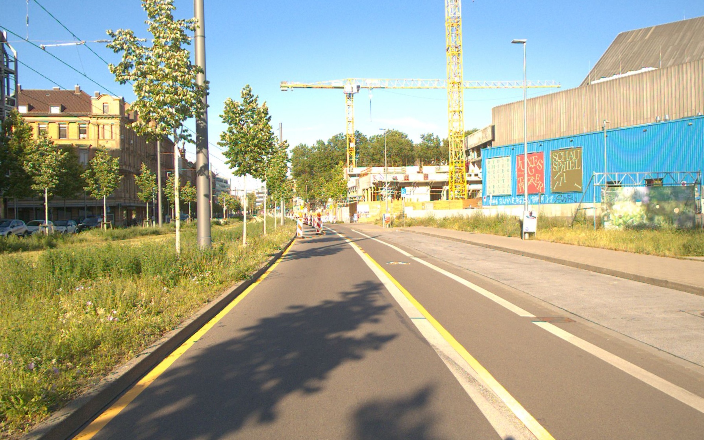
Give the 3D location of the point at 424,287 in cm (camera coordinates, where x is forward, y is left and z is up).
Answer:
(1342, -153, -135)

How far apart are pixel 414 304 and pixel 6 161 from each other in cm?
5403

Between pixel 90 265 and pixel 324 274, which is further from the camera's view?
pixel 324 274

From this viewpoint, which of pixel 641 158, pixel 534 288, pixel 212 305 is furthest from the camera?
pixel 641 158

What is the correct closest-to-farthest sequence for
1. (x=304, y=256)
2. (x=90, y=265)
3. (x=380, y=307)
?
(x=380, y=307), (x=90, y=265), (x=304, y=256)

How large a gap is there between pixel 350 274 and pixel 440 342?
8.57m

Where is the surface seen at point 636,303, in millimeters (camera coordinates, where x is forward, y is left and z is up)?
(10723, -4799, -1345)

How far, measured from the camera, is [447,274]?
16.2m

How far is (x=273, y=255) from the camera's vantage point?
2125cm

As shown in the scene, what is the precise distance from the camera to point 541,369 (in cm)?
648

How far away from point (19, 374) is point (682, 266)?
14.0m

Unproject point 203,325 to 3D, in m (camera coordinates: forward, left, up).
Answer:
(8.76, 2.04, -1.38)

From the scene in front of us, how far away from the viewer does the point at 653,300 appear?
1109cm

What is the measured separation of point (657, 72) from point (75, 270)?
81.3 metres

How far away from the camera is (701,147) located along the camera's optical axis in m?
53.3

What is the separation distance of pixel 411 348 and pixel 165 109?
313 inches

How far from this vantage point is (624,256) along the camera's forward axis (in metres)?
17.6

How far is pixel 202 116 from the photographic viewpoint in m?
14.7

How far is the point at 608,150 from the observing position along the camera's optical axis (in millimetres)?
61664

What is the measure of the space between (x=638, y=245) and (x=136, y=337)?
56.2 ft

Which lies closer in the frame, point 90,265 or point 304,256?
point 90,265

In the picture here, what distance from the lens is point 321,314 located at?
9.72m
